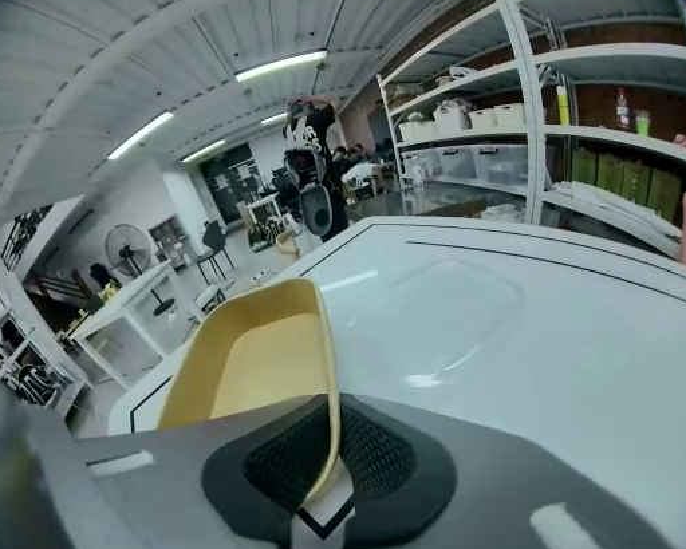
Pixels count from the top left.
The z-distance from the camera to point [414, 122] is 194.5 centimeters.
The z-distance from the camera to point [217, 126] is 374.6 centimeters.
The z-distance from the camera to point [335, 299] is 24.3 centimeters.
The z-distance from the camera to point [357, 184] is 208.6 centimeters.
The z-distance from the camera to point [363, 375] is 14.8 centimeters.
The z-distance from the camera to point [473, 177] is 147.1 centimeters.
